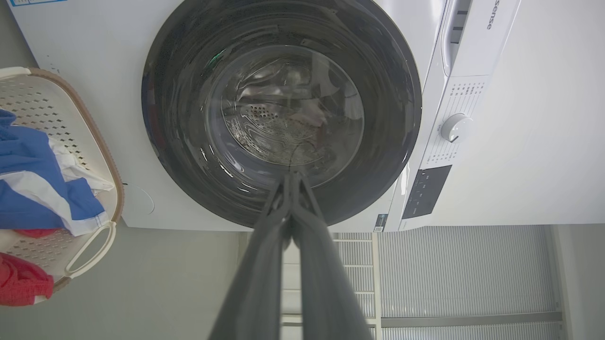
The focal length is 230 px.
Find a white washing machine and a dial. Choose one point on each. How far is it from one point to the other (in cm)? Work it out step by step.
White washing machine: pixel (240, 90), depth ≈ 45.9 cm
Dial: pixel (456, 126), depth ≈ 43.9 cm
Offset across the image ≈ 42.8 cm
Depth offset = 45.9 − 43.9 = 2.0 cm
Straight-line distance = √(offset across the image² + depth offset²) = √(42.8² + 2.0²) = 42.8 cm
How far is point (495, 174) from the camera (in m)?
0.541
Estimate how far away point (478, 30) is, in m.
0.360
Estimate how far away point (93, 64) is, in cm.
39.5
